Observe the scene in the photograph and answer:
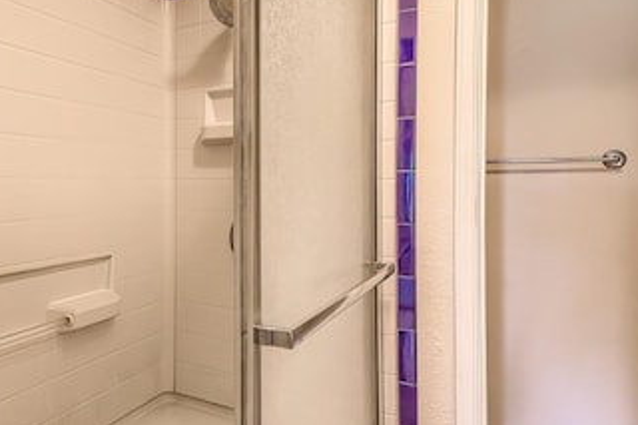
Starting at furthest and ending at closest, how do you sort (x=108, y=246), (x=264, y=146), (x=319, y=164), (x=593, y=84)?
(x=593, y=84) → (x=108, y=246) → (x=319, y=164) → (x=264, y=146)

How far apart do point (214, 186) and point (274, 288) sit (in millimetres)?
784

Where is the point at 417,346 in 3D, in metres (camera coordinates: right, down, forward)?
(0.22, 0.33, 1.22)

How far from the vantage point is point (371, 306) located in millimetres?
1164

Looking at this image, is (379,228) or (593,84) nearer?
(379,228)

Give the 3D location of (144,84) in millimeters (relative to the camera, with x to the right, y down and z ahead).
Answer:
(-563, -409, 1299)

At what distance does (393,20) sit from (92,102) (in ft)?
2.77

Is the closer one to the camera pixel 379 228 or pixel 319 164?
pixel 319 164

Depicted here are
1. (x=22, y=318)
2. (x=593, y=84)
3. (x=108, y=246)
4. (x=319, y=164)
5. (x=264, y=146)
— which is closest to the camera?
(x=264, y=146)

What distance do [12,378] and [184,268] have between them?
0.57 meters

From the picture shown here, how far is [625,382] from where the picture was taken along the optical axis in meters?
1.88

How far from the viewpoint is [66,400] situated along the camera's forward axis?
1.12 metres

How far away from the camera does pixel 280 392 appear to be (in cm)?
73

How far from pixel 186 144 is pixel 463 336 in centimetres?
95

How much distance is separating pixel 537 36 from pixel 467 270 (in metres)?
1.15

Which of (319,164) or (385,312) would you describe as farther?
(385,312)

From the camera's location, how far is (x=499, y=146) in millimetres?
1916

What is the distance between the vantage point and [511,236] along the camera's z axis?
1955mm

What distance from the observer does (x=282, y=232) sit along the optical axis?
27.2 inches

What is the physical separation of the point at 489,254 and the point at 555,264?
0.22 m

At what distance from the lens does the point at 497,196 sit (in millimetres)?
1955

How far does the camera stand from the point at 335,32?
2.93ft

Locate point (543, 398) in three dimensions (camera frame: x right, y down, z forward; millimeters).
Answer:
(814, 693, 1970)
